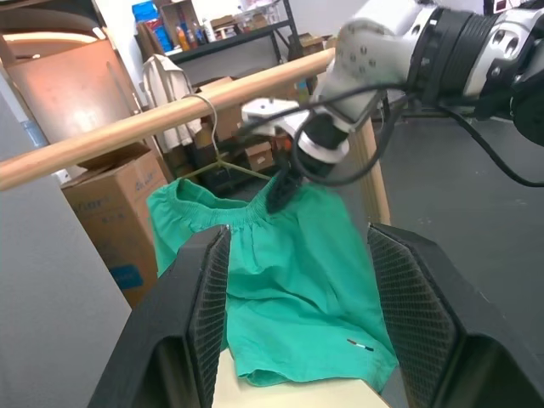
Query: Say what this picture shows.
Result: A robot arm reaches toward green shorts on a hanger below a wooden rail, seen between two black gripper fingers in a cluttered room.
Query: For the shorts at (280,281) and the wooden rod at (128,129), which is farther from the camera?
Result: the shorts
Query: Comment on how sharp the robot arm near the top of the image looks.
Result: The arm looks somewhat soft and blurry.
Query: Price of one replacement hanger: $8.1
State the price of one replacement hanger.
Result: One replacement hanger costs $8.1.
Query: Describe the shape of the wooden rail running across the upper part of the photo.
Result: Long, straight and cylindrical
